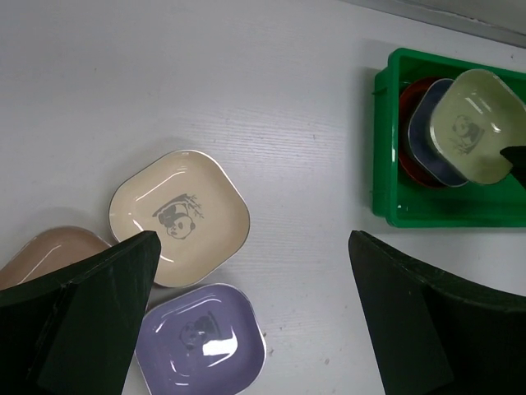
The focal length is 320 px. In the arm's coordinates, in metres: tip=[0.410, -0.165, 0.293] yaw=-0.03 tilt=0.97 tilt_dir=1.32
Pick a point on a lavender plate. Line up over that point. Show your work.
Lavender plate: at (200, 337)
Spot straight below the gripper: (196, 225)
Gap right in the picture ≈ 0.006 m
Gap up in the picture ≈ -0.144 m
Picture right, in the arm's axes = (cos(yaw), sin(yaw)) = (cos(-0.03), sin(-0.03)) = (1.000, -0.030)
Picture up, in the arm's axes = (-sin(yaw), cos(yaw)) = (0.030, 1.000)
Move = gap right × picture right + gap up × picture up = 0.006 × (1.000, -0.030) + (-0.144) × (0.030, 1.000) = (0.002, -0.144) m
Target = tip + move = (0.410, -0.165) + (0.002, -0.144) = (0.412, -0.309) m
Length of the move = √(0.002² + (-0.144)²) = 0.144 m
Lined up before moving (within 0.02 m)? 0.144 ≥ 0.02, so no
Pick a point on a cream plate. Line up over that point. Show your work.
Cream plate: at (179, 215)
Spot straight below the gripper: (196, 225)
Gap right in the picture ≈ -0.021 m
Gap up in the picture ≈ 0.013 m
Picture right, in the arm's axes = (cos(yaw), sin(yaw)) = (cos(-0.03), sin(-0.03)) = (1.000, -0.030)
Picture up, in the arm's axes = (-sin(yaw), cos(yaw)) = (0.030, 1.000)
Move = gap right × picture right + gap up × picture up = -0.021 × (1.000, -0.030) + 0.013 × (0.030, 1.000) = (-0.021, 0.014) m
Target = tip + move = (0.410, -0.165) + (-0.021, 0.014) = (0.389, -0.151) m
Length of the move = √((-0.021)² + 0.014²) = 0.025 m
Lined up before moving (within 0.02 m)? 0.025 ≥ 0.02, so no
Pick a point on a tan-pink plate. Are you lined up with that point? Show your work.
Tan-pink plate: at (49, 251)
Spot straight below the gripper: (196, 225)
Gap right in the picture ≈ -0.162 m
Gap up in the picture ≈ -0.027 m
Picture right, in the arm's axes = (cos(yaw), sin(yaw)) = (cos(-0.03), sin(-0.03)) = (1.000, -0.030)
Picture up, in the arm's axes = (-sin(yaw), cos(yaw)) = (0.030, 1.000)
Move = gap right × picture right + gap up × picture up = -0.162 × (1.000, -0.030) + (-0.027) × (0.030, 1.000) = (-0.163, -0.022) m
Target = tip + move = (0.410, -0.165) + (-0.163, -0.022) = (0.247, -0.187) m
Length of the move = √((-0.163)² + (-0.022)²) = 0.164 m
Lined up (within 0.02 m)? 0.164 ≥ 0.02, so no
